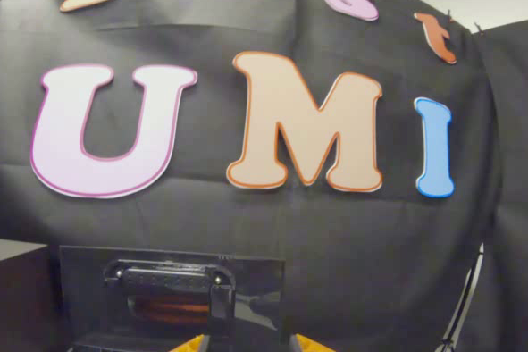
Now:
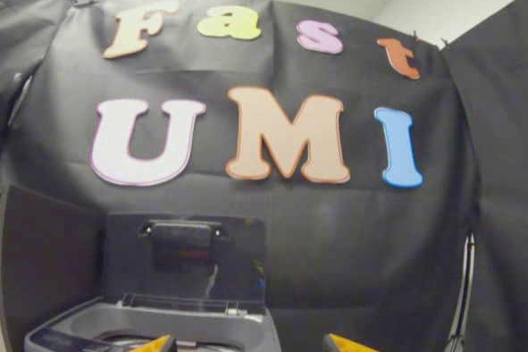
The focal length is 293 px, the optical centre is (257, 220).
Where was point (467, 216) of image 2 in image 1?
[484, 226]
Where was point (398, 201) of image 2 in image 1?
[428, 215]
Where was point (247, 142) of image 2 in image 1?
[258, 134]
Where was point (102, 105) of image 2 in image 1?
[49, 75]
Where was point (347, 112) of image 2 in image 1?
[384, 99]
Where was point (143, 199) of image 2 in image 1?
[107, 220]
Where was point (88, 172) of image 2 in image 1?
[28, 179]
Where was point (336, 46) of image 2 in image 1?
[370, 13]
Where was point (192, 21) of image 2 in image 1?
out of view
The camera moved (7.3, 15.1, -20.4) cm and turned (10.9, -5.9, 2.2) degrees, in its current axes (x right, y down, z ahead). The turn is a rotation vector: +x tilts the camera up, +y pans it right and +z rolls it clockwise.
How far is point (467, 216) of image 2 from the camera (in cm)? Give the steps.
Match in image 1: (484, 226)
Lens distortion: too large to triangulate
Depth ≈ 87.8 cm
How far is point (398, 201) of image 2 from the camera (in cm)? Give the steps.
Match in image 1: (428, 215)
Lens distortion: too large to triangulate
Depth ≈ 79.7 cm
